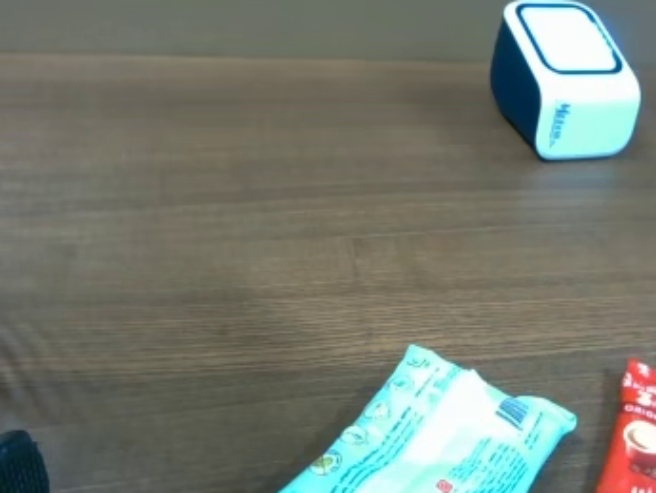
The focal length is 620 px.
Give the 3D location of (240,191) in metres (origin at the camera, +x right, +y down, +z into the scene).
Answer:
(-0.058, -0.037, 0.422)

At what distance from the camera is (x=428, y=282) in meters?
0.360

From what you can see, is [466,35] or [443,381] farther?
[466,35]

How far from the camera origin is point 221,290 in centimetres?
34.6

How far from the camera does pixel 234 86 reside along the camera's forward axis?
21.49 inches

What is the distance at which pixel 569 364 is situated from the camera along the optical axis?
1.032ft

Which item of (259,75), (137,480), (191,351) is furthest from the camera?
(259,75)

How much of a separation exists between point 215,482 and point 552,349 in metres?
0.183

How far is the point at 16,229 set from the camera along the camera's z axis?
0.379 m

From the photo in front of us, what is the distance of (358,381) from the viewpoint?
300 millimetres

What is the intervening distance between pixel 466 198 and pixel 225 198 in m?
0.166

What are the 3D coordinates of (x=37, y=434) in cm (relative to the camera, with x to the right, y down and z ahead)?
(-12.4, 8.0, 27.1)

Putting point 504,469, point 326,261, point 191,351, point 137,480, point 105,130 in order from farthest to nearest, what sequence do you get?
point 105,130, point 326,261, point 191,351, point 137,480, point 504,469

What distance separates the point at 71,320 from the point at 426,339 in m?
0.183

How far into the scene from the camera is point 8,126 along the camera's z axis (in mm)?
471

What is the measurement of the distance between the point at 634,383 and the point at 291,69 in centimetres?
41.4

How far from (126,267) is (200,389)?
10.1cm

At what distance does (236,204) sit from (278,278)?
7.7 centimetres

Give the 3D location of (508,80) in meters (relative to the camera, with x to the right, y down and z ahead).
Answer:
(0.151, -0.138, 0.505)

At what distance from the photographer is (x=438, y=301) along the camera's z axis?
0.347 m

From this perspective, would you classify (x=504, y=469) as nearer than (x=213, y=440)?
Yes

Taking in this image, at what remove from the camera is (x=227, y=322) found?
327 millimetres

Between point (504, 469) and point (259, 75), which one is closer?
point (504, 469)
